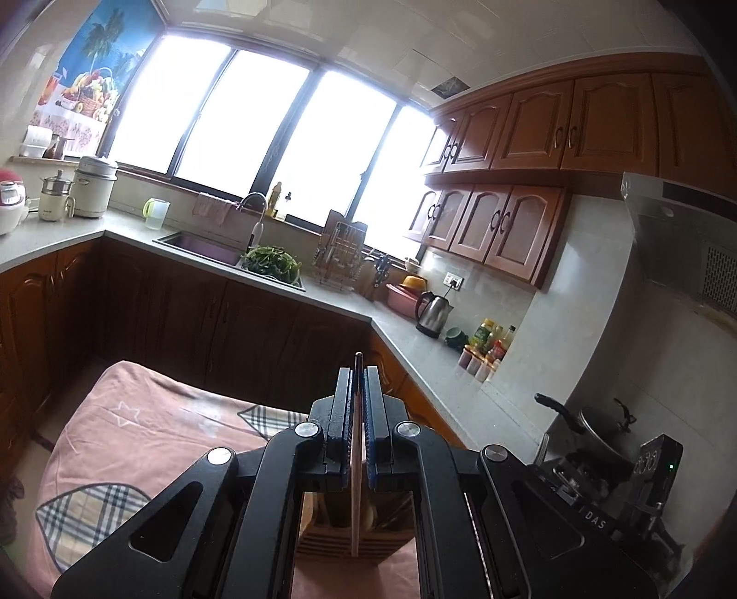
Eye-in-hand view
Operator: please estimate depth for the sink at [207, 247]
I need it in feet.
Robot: 4.7
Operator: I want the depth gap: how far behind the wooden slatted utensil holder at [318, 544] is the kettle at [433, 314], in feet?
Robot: 4.3
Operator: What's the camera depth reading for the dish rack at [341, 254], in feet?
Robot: 5.5
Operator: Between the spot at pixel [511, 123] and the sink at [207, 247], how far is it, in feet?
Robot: 5.6
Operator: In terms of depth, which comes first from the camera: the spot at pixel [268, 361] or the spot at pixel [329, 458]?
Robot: spot at pixel [329, 458]
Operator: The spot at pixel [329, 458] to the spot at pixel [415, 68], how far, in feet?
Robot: 6.5
